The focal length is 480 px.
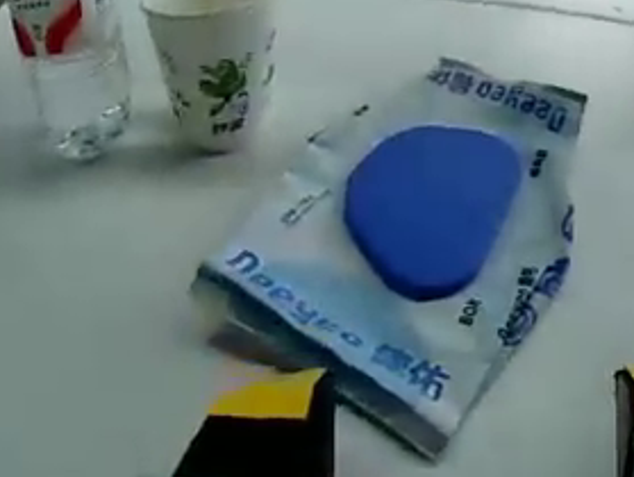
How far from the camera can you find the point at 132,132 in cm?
25.9

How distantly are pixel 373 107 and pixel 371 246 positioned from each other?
0.095 m

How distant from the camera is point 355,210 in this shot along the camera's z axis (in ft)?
0.681

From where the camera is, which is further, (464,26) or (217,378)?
(464,26)

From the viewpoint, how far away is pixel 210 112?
0.737 ft

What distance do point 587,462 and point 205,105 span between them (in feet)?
0.725

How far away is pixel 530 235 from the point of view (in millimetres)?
207

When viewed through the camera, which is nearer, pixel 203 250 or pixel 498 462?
pixel 498 462

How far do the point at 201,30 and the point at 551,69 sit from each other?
0.269 meters

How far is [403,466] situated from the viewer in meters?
0.148

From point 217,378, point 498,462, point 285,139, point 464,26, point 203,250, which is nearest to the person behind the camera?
point 498,462

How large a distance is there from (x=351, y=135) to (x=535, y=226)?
102mm

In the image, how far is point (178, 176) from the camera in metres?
0.237

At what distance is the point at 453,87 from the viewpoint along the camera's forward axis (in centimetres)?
27.3

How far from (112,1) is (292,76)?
132mm

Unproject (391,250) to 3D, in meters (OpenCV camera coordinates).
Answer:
(0.030, 0.005, 0.195)

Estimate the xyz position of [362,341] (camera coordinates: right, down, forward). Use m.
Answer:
(0.015, 0.037, 0.170)

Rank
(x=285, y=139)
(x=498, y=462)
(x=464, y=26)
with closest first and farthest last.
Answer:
(x=498, y=462) → (x=285, y=139) → (x=464, y=26)

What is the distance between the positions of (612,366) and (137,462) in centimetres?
18.5

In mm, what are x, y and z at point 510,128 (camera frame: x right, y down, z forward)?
(108, -62, 252)

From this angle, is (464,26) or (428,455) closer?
(428,455)

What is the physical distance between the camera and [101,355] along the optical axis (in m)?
0.174

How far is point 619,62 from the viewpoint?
0.339 meters
